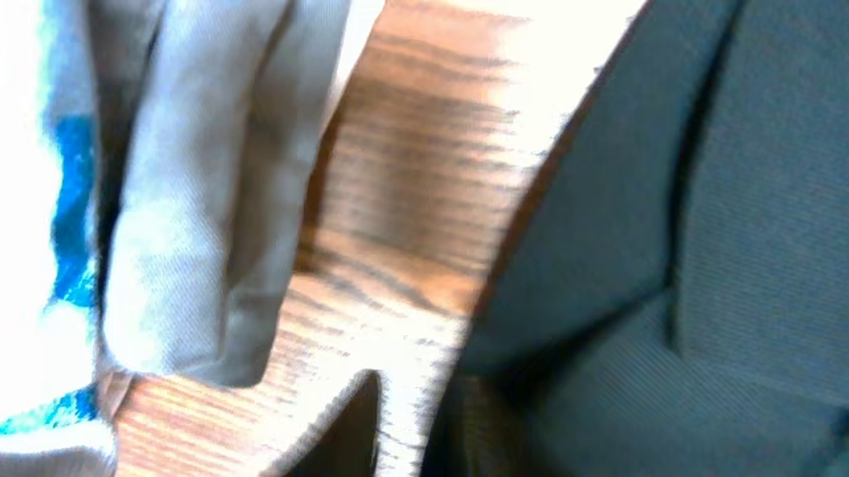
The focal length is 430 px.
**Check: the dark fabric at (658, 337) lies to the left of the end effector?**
no

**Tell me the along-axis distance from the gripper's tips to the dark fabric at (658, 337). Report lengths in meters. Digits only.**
0.018

